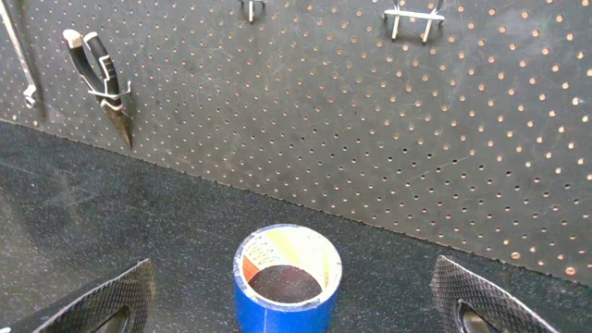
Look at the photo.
the double hook located at (413, 14) relative to the jaws, all three axes please
I need it in cm. Roughly is fine. Answer in a sentence. Answer: Your fingertips get to the double hook located at (413, 14) if you move the hand 11 cm right, 7 cm up and 25 cm forward.
Checking: how far is the blue tape roll located at (284, 277) from my camera right now, in cm? Roughly is fine. Answer in a sentence. Answer: The camera is separated from the blue tape roll located at (284, 277) by 30 cm.
how to center the jaws on the blue tape roll located at (284, 277)? left or right, up or down, how much
I need it in cm. Roughly is fine. Answer in a sentence. Answer: In the plane normal to the approach direction, the tool must move to align with the blue tape roll located at (284, 277) by 1 cm left and 16 cm down.
